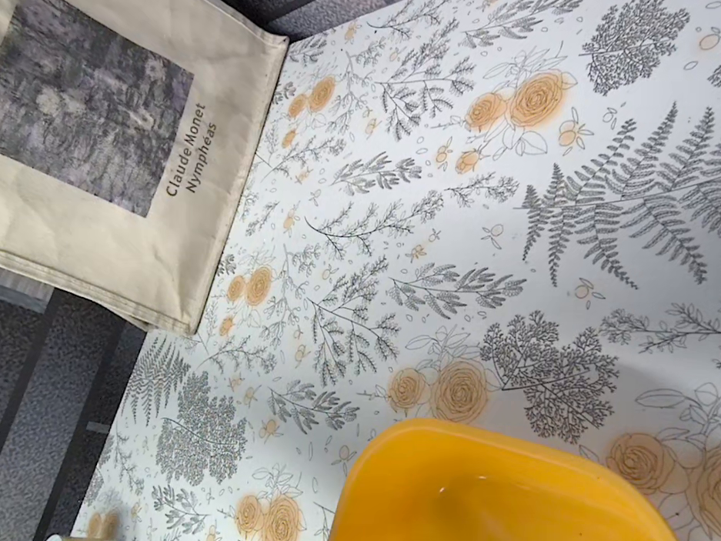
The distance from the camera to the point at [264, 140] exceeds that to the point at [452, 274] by 25 cm.
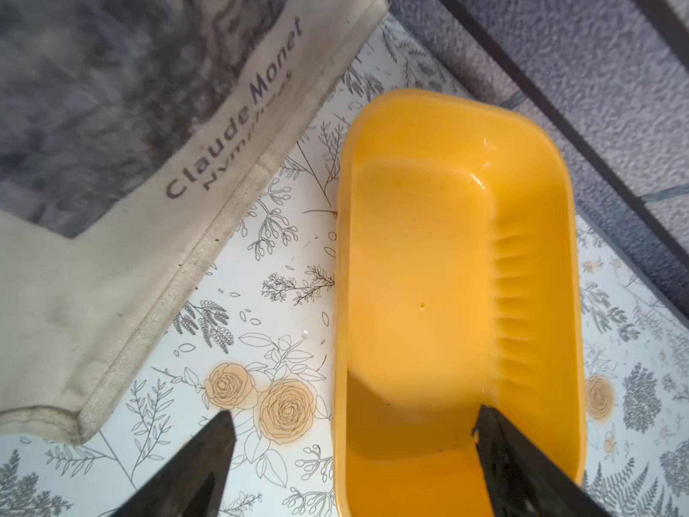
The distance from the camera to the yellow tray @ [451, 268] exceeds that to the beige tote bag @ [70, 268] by 14 cm.
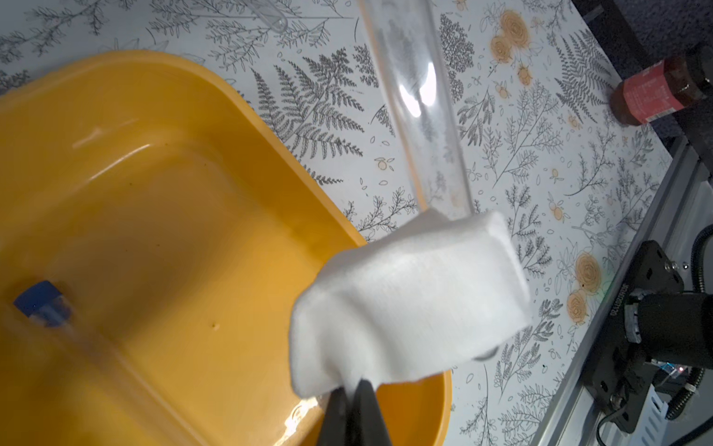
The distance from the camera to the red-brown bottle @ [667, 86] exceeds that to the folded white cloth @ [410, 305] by 27 cm.
